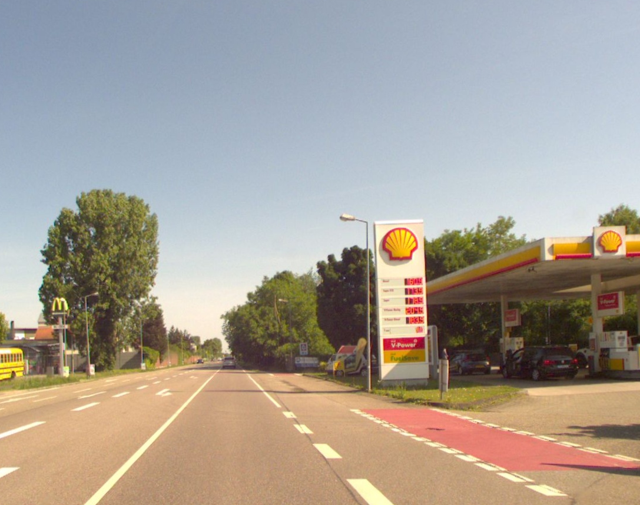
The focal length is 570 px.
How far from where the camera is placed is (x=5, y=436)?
9.89m

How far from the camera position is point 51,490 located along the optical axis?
5.76 meters

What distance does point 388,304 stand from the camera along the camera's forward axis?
24719 mm

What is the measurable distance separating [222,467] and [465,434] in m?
5.50

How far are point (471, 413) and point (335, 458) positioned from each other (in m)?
7.96

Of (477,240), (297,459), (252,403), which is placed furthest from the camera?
(477,240)

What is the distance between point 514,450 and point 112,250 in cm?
7155

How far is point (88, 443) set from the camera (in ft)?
30.3

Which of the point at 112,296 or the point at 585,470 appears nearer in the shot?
the point at 585,470

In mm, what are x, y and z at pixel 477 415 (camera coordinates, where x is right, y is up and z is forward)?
(3828, -4054, 14459)

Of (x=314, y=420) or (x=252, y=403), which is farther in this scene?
(x=252, y=403)

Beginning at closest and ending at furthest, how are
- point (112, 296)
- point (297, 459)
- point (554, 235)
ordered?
point (297, 459) → point (554, 235) → point (112, 296)

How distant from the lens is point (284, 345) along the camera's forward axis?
6321 centimetres

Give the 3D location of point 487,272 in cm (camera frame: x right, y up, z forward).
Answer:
(741, -107, 2763)

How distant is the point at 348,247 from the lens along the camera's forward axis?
5720cm

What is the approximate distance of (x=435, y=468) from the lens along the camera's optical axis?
7.44m

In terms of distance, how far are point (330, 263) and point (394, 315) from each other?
32550 millimetres

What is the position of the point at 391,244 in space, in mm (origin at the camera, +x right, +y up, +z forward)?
(2783, 186, 25062)

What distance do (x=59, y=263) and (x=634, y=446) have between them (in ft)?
255

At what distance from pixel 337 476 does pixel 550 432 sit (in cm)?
622

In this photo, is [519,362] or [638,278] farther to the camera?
[638,278]

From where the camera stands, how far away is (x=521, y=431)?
1142 centimetres

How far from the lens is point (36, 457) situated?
25.4 ft
